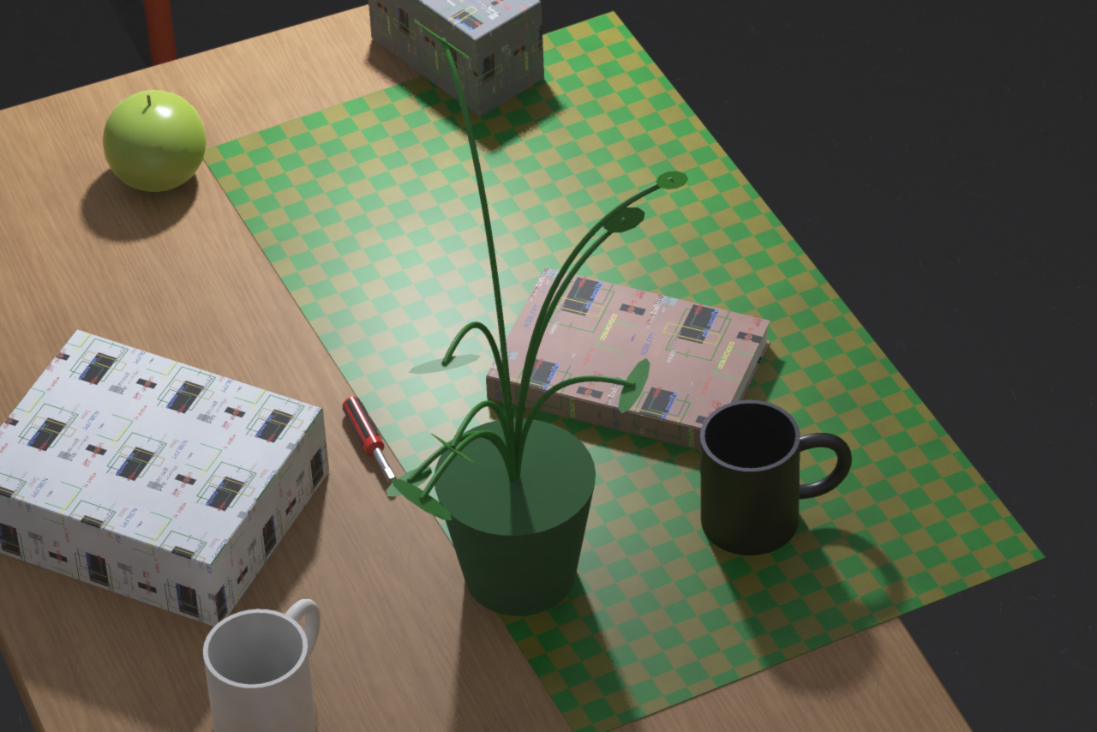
Prompt: how far apart the box at (154, 476) and the book at (620, 335)
Report lengths in meters.
Response: roughly 0.36 meters

Prompt: What's the distance to the screwdriver at (367, 434) from the camera position in meters?
Response: roughly 2.79 meters

Prompt: From the camera, how far is the book at (620, 335) in meters?
Response: roughly 2.84 meters

